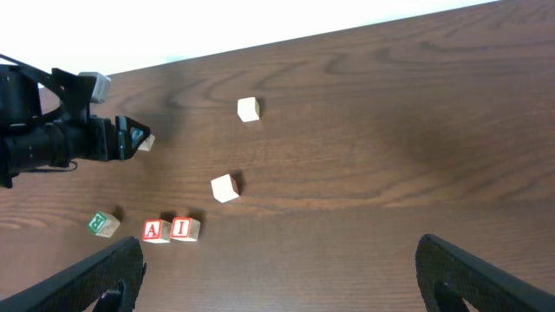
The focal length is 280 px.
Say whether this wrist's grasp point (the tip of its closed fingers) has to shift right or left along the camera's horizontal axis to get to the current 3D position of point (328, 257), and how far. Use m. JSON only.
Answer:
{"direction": "right", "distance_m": 0.072}

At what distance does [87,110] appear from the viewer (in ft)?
1.32

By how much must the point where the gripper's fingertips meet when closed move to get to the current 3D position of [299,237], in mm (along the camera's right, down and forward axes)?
(35, 82, 306)

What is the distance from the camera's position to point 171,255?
0.43 m

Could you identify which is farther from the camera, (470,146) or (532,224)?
(470,146)

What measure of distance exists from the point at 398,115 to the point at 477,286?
1.361ft

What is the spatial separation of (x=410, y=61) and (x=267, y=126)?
0.27 meters

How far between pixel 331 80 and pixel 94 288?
0.48 meters

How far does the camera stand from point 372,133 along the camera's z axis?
44.0cm

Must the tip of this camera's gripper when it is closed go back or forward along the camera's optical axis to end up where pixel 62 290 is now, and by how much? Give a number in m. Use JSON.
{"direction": "back", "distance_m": 0.029}

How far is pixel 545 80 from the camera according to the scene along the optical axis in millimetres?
410

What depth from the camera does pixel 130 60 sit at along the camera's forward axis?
626 millimetres

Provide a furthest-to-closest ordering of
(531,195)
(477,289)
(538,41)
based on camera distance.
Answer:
1. (538,41)
2. (531,195)
3. (477,289)

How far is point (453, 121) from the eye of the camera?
0.42 m

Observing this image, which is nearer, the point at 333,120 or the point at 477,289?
the point at 477,289

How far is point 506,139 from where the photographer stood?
15.25 inches

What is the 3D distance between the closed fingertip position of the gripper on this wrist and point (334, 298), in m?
0.31

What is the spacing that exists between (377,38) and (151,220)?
0.50 metres

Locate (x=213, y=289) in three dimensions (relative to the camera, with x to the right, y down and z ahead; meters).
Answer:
(-0.087, 0.192, 0.398)

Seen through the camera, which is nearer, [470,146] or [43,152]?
[43,152]

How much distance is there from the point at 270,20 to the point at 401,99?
284 millimetres

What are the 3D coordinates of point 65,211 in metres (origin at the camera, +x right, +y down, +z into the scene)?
(-0.390, 0.107, 0.519)

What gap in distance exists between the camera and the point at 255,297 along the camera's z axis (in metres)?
0.38

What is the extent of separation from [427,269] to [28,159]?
424mm

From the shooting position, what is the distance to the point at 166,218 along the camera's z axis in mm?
463

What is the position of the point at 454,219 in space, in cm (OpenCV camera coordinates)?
(23.3, 8.4, 36.2)

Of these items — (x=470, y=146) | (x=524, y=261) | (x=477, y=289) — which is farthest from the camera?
(x=470, y=146)
